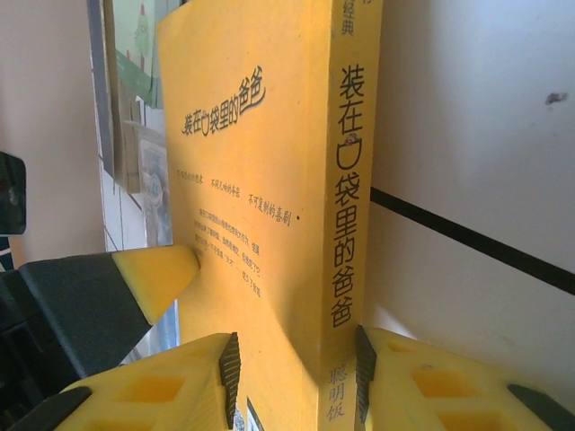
Compared with the point at x=523, y=249, the point at x=142, y=285 is farther from the lens by 0.08 meters.
Between the point at x=15, y=109 and the point at x=287, y=171, the one more in the foreground is the point at x=287, y=171.
The point at x=533, y=371 sits 0.07 meters from the camera.
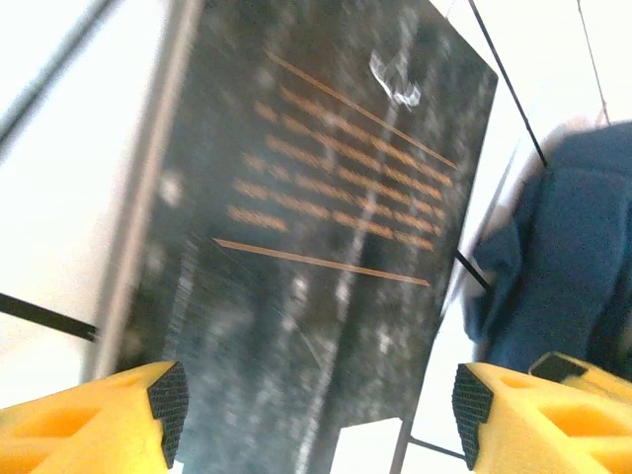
Compared with the point at x=238, y=108, the point at x=384, y=77 is farther from the lens by 0.03 meters.
Between the point at x=433, y=153 and the point at x=295, y=257, the one more in the foreground is the point at x=295, y=257.
The point at x=314, y=274 sits 0.13 meters from the camera.
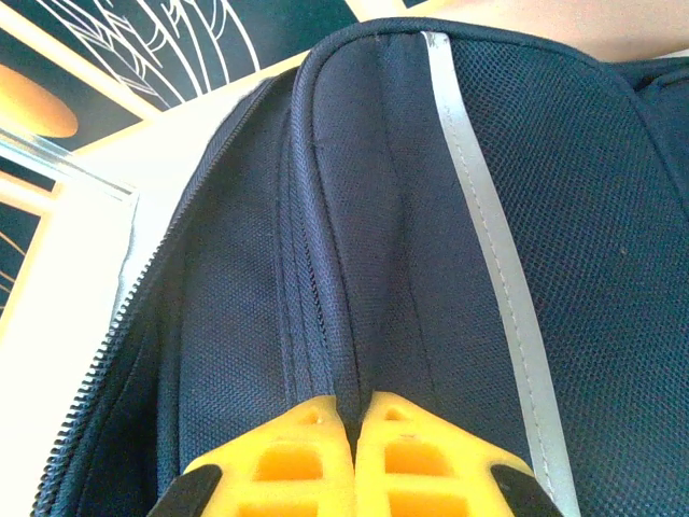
Compared with the point at x=214, y=56, the point at x=167, y=177 is farther from the lens by 0.28 meters.
Between the point at x=54, y=63 and the point at x=206, y=212, the one more in the foreground is the point at x=206, y=212.
The point at x=57, y=165 sits 0.68 meters from the camera.
